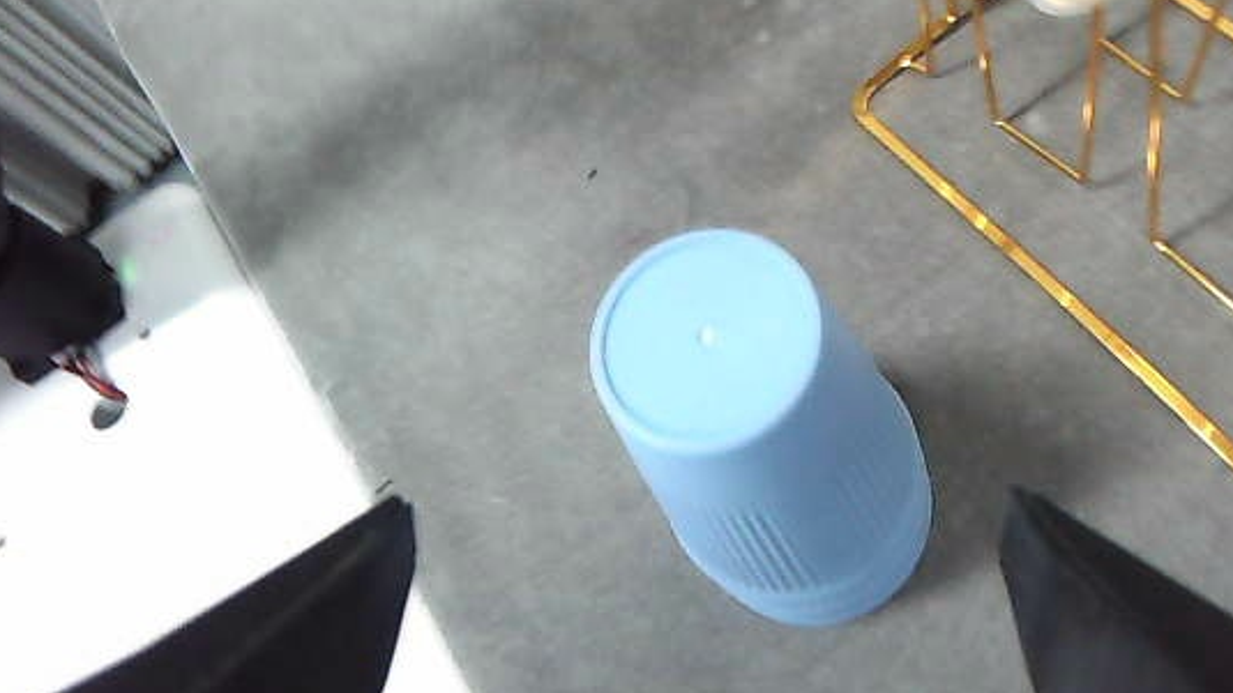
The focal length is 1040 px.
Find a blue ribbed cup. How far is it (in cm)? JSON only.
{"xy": [768, 436], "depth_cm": 23.4}
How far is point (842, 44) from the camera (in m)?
0.458
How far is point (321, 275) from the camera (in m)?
0.478
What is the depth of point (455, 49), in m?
0.523
